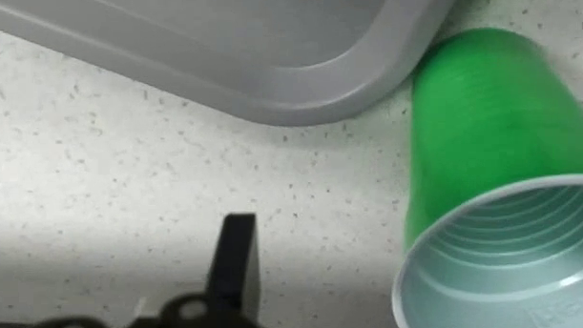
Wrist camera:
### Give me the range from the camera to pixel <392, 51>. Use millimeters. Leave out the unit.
278

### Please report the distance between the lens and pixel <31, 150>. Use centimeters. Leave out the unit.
33.2

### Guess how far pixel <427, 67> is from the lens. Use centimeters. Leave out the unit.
28.5

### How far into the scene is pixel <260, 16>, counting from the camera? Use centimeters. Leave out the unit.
28.2

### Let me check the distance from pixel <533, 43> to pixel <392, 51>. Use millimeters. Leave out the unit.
62

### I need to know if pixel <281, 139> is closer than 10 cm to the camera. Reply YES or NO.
NO

